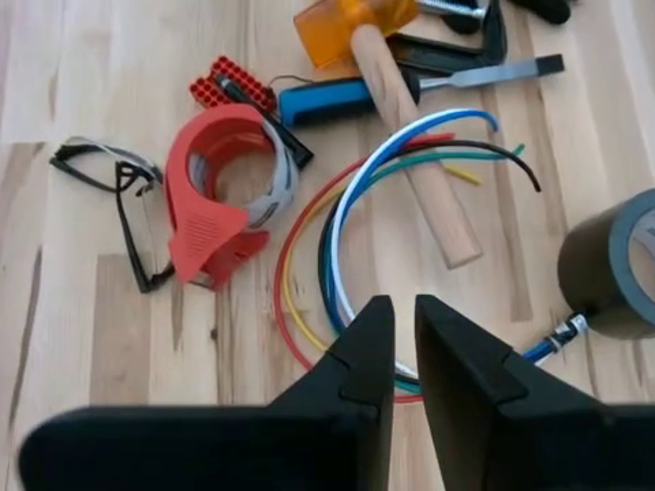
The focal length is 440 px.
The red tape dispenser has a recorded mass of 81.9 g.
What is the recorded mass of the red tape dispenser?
Its recorded mass is 81.9 g.
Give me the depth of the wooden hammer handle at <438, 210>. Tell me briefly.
Looks like 30.2 centimeters.
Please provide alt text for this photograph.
A black gripper is positioned above a wooden work surface holding tools, tape and coloured wires.
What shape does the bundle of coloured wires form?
The bundle of wires forms a curved, partly open loop.
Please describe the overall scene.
Various tools and supplies are spread across a light wooden surface, including a mallet with a wooden handle, a blue-and-black handled tool, a red tape dispenser, a pair of glasses and a roll of dark tape. A bundle of coloured wires lies near the centre. The black jaws of a gripper are visible at the bottom of the view.
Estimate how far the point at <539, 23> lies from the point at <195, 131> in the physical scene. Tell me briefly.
I'd say 34.6 centimeters.
